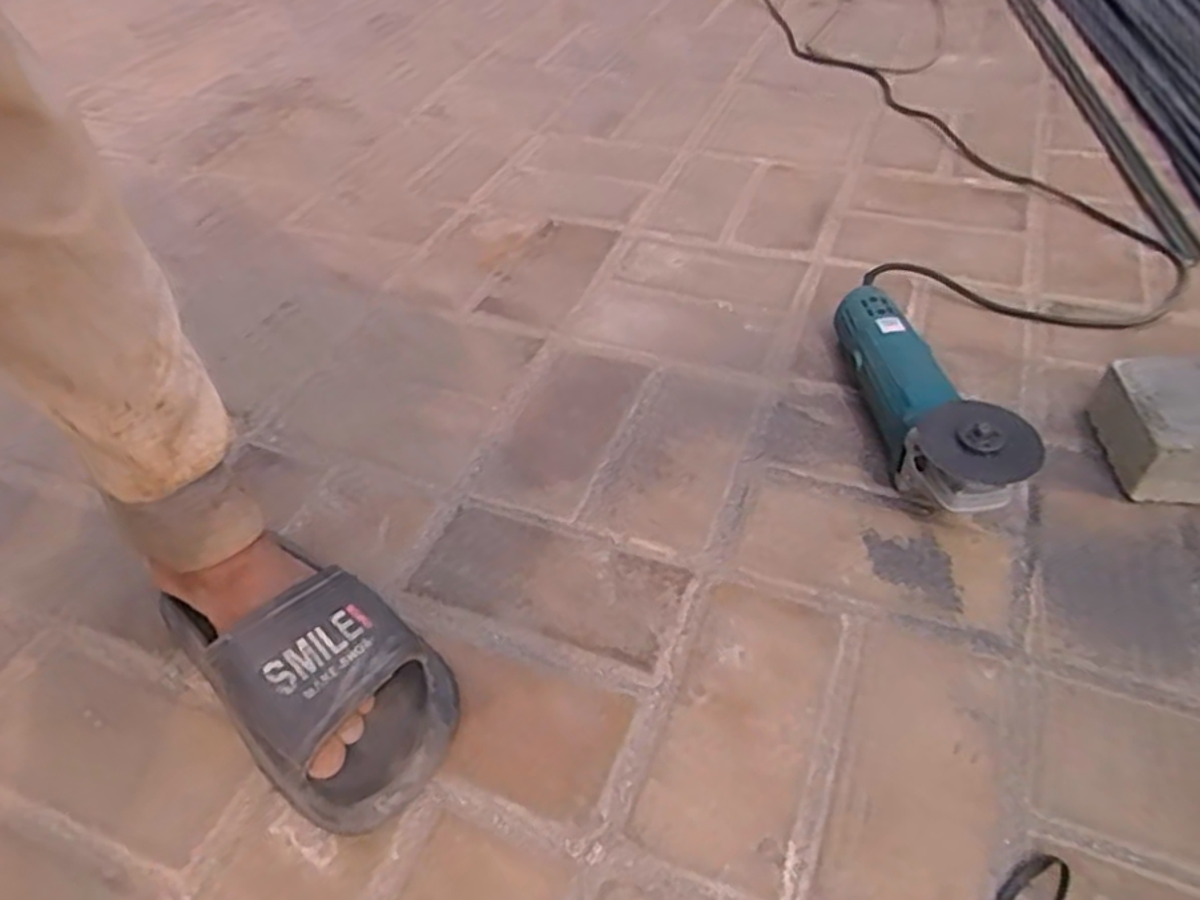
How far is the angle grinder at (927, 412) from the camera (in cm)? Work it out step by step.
Edges: (837, 306), (1029, 480)
Real size ≈ 20.4 cm
Size in the image = √((1029 − 837)² + (480 − 306)²) = 259 px
Focal length ≈ 820 px
Distance = focal length × real size ÷ size in the image = 820 × 20.4 ÷ 259 = 64.6 cm
